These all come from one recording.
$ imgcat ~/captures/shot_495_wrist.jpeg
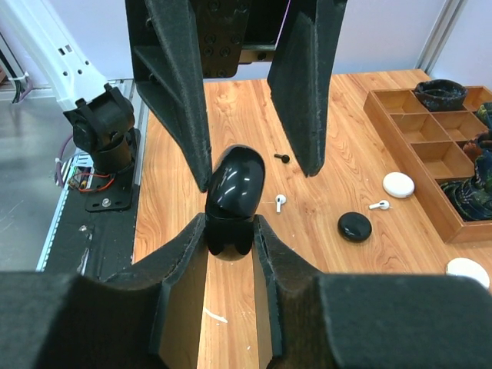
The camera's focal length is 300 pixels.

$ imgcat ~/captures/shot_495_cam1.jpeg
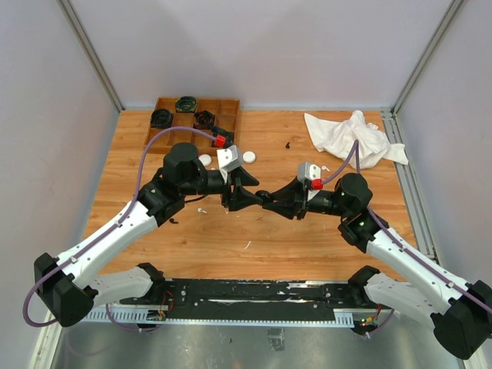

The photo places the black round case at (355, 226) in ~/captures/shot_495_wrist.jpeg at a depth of 44.0 centimeters.
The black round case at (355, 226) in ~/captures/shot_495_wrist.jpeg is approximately 4.8 centimeters in width.
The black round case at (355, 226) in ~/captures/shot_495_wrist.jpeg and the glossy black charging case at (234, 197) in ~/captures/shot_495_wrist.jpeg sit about 37.0 centimeters from each other.
